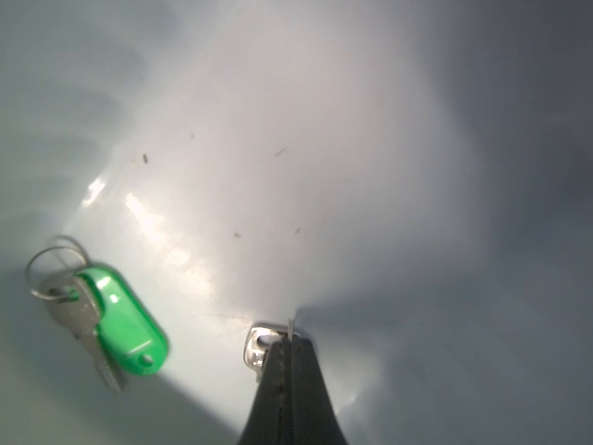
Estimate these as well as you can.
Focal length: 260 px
<question>Is pixel [182, 6] nearer to the camera than the silver key near [256, 349], or the other way round?</question>
<answer>Pretty sure it's pixel [182, 6].</answer>
<question>Distance from camera to pixel [410, 299]: does it exceed 20cm?</question>
<answer>no</answer>
<question>Estimate the camera's range to pixel [359, 85].</question>
<answer>8.7cm from the camera.</answer>
